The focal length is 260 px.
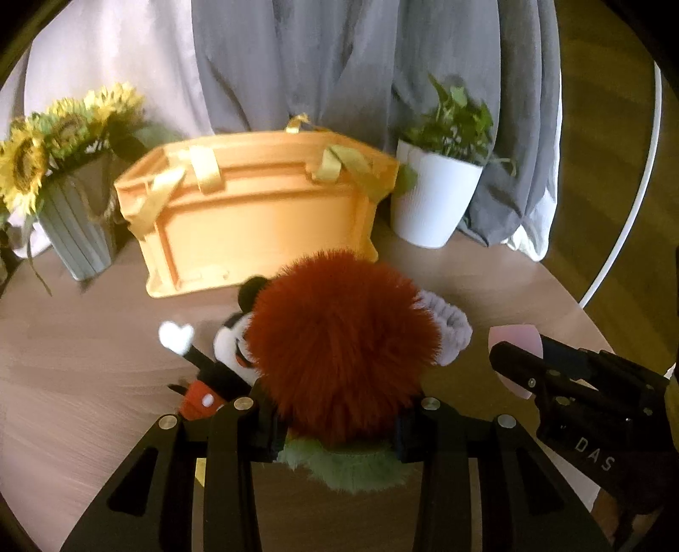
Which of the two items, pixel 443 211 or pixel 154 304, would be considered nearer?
pixel 154 304

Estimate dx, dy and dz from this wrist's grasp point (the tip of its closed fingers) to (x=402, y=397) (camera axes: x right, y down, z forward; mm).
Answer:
(21, 0, -55)

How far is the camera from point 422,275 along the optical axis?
343mm

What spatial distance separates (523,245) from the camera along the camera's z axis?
455 millimetres

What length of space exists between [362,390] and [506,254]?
19.84 inches

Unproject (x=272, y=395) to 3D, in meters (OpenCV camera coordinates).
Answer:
(-0.020, 0.034, 0.076)

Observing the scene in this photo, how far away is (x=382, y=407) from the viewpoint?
0.242 ft

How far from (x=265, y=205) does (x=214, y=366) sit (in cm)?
15.4

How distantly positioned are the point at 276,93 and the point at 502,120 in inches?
15.59

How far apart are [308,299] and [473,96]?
47.3cm

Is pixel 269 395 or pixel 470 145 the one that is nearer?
pixel 269 395

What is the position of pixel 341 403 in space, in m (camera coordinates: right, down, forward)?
(0.001, 0.034, 0.071)

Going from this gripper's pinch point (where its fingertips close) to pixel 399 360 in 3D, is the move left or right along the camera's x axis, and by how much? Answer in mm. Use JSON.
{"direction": "right", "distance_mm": 20}

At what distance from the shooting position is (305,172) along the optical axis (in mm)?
223

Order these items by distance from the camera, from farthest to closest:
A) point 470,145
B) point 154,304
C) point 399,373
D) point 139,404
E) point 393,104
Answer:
point 393,104 > point 470,145 > point 154,304 > point 139,404 > point 399,373

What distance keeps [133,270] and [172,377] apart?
195 mm

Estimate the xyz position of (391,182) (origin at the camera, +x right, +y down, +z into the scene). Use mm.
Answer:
(59, -114, 260)

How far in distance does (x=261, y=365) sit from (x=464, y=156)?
1.346 ft

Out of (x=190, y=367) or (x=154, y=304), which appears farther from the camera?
(x=154, y=304)

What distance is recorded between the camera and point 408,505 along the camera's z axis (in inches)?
5.32

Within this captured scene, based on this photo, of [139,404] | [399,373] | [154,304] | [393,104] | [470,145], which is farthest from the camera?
[393,104]

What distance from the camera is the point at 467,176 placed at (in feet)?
1.005

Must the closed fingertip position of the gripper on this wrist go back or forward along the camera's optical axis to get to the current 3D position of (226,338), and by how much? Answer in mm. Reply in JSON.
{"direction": "forward", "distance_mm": 43}

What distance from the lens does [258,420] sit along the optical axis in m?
0.076

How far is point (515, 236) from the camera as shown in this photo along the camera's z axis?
44.8cm

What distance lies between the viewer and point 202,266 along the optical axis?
0.257m

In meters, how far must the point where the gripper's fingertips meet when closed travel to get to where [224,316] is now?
0.164
